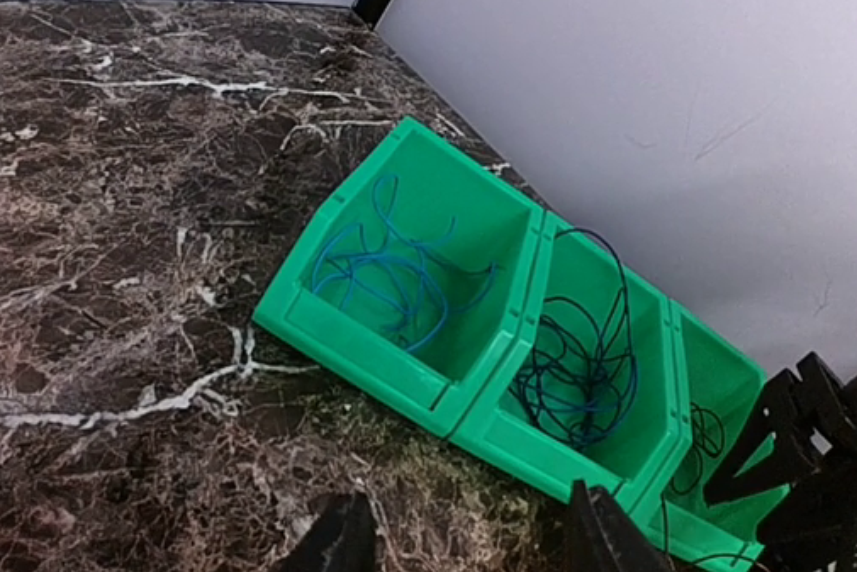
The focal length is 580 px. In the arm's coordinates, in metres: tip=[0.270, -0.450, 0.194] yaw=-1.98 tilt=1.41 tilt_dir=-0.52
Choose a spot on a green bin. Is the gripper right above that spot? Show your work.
Green bin: pixel (450, 204)
Where the gripper would land: below the picture
Error right in the picture ≈ 0.065 m
Error up in the picture ≈ 0.297 m
Picture right, in the arm's axes = (cos(yaw), sin(yaw)) = (cos(-1.98), sin(-1.98)) = (-0.398, -0.917)
Picture up, in the arm's axes = (-sin(yaw), cos(yaw)) = (0.917, -0.398)
Move = error right × picture right + error up × picture up = 0.065 × (-0.398, -0.917) + 0.297 × (0.917, -0.398) = (0.246, -0.178) m
Goal = tip + move = (0.270, -0.450) + (0.246, -0.178) = (0.516, -0.628) m
Length of the move = √(0.246² + (-0.178)²) = 0.304 m
Lined up (within 0.02 m)? 0.304 ≥ 0.02, so no
